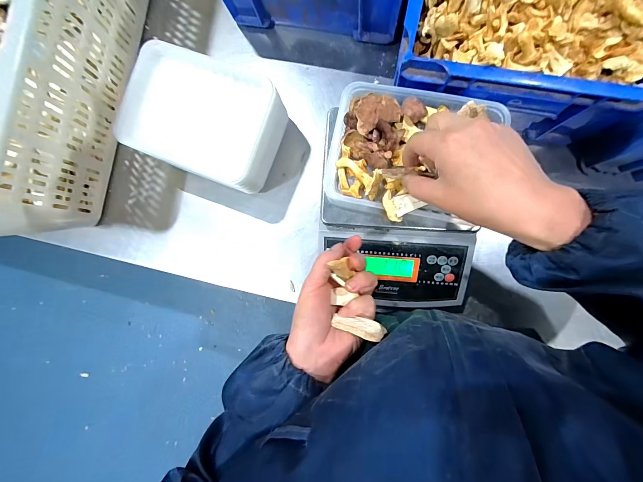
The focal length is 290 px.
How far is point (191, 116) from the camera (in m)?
0.35
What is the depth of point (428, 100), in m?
0.29
